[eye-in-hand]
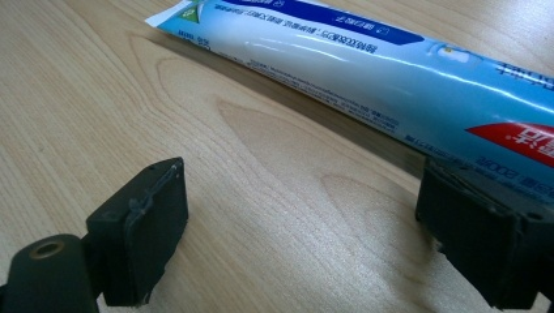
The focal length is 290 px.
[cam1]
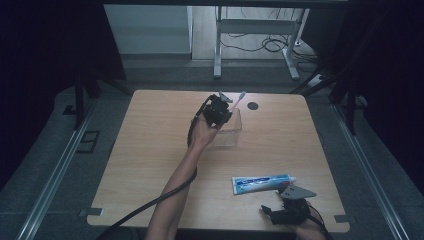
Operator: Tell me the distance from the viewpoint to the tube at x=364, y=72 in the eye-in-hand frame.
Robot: Approximately 101 millimeters.
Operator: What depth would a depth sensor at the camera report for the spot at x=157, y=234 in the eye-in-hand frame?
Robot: Approximately 70 millimeters.
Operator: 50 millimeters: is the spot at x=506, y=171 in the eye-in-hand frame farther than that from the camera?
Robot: Yes.
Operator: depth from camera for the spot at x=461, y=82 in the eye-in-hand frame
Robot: Approximately 90 millimeters.
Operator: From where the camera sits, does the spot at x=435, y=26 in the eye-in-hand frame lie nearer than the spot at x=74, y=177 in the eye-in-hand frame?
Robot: No.
